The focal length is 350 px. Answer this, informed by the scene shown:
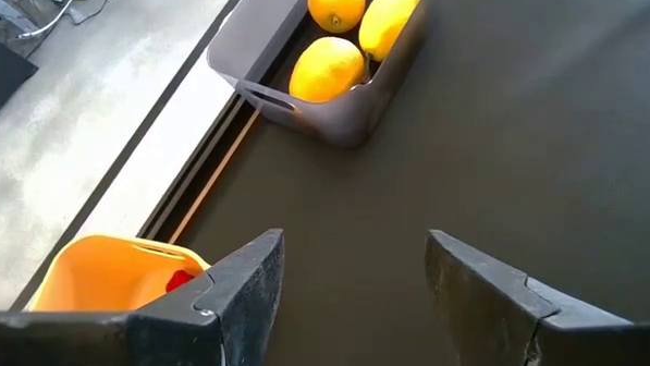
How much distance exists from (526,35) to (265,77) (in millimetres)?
239

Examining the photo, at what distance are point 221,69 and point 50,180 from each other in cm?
168.7

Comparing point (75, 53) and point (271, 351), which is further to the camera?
point (75, 53)

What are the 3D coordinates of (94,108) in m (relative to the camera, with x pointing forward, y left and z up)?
(1.657, 1.096, 0.354)

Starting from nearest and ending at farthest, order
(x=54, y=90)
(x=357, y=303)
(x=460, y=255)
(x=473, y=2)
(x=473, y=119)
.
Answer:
1. (x=460, y=255)
2. (x=357, y=303)
3. (x=473, y=119)
4. (x=473, y=2)
5. (x=54, y=90)

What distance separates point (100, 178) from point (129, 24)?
89.4 cm

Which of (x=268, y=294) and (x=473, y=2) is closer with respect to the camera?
(x=268, y=294)

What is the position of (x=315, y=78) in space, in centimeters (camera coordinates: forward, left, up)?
(28.2, 0.8, 8.3)

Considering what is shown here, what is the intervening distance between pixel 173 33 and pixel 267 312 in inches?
75.59

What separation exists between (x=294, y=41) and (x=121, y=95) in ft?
5.214

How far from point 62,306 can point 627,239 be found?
0.393 metres

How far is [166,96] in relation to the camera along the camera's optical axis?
154.6 cm

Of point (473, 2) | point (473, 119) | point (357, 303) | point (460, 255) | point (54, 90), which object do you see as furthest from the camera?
point (54, 90)

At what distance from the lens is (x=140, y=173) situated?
1417 mm

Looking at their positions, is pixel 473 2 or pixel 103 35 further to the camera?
pixel 103 35

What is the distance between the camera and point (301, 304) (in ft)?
0.879

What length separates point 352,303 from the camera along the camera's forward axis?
257 mm

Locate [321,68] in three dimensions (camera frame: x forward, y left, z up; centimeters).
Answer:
(28.1, 0.3, 9.1)

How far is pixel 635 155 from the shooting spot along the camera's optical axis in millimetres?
240

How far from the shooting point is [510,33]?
305 millimetres

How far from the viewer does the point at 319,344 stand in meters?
0.253

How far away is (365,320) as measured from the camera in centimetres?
25.0

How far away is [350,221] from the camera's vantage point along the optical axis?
0.924 feet
